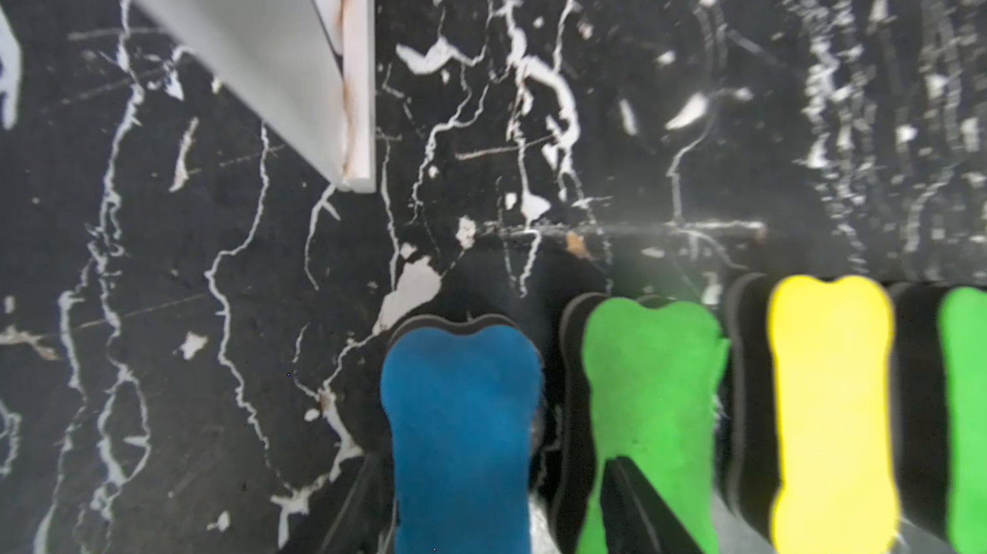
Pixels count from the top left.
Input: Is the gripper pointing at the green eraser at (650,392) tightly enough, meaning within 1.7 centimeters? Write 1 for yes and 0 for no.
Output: 0
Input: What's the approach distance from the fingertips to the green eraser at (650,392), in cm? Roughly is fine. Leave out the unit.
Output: 2
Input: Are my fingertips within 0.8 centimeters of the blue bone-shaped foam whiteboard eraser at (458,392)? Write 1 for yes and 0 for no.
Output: 0
